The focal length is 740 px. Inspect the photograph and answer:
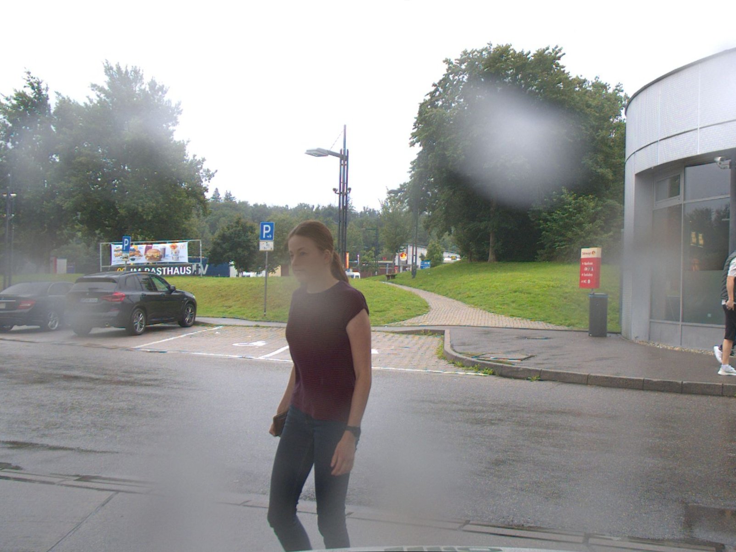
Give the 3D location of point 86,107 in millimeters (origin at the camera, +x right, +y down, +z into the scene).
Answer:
(-18577, -10632, 50067)

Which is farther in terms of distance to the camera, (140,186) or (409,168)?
(140,186)

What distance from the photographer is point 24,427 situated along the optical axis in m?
7.60

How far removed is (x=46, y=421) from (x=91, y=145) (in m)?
47.0

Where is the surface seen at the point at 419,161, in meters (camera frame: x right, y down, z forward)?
(3.10, -6.57, 44.51)

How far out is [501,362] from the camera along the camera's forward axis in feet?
39.6

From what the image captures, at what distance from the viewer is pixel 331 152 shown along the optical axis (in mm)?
22704

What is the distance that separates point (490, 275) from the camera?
1418 inches

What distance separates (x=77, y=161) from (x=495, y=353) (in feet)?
155

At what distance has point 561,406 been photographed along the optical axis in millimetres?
8812

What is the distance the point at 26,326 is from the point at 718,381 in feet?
61.2

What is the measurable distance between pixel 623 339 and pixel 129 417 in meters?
11.7

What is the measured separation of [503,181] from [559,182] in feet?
10.9

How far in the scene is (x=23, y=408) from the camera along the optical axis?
894 centimetres

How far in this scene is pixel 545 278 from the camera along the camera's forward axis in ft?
103

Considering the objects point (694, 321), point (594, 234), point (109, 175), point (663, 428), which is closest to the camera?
point (663, 428)

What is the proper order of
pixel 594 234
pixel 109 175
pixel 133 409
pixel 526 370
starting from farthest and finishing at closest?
pixel 109 175, pixel 594 234, pixel 526 370, pixel 133 409

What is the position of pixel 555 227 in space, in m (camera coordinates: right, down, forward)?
(10.34, -2.58, 40.45)

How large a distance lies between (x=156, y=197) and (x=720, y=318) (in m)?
46.2

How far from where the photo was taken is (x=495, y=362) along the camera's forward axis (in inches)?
474

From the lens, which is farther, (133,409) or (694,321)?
(694,321)

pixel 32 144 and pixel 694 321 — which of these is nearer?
pixel 694 321

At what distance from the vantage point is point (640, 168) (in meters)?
16.4
